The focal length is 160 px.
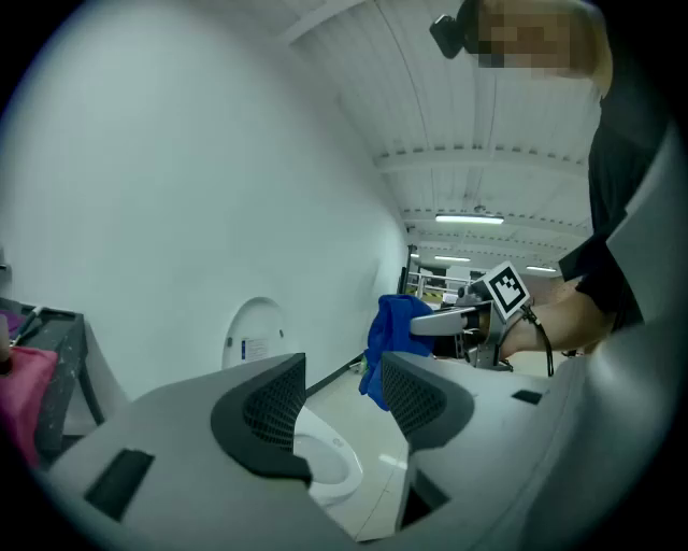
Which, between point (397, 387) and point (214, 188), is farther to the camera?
point (214, 188)

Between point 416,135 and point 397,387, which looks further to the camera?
point 416,135

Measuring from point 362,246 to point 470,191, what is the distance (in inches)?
82.80

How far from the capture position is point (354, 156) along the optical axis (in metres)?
1.534

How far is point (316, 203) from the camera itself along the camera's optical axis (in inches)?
45.37

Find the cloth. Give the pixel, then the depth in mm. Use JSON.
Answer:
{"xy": [388, 342], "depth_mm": 217}

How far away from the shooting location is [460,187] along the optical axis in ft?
6.834

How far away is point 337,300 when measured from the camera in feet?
4.878

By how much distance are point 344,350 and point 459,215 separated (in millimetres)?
2649

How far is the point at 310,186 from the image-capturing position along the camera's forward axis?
1.073 meters

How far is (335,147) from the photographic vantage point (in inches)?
50.03

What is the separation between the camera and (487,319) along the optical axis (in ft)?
0.581

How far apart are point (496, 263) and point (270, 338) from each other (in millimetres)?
5332

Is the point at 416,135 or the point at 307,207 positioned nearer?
the point at 307,207

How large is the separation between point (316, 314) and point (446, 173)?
2.572 meters

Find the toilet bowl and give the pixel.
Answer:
(321, 462)

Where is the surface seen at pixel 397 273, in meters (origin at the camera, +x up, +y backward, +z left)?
(0.008, -3.059, -1.018)

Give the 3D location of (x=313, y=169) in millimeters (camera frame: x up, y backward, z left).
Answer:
(783, -1078, 234)

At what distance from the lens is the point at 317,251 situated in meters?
1.216
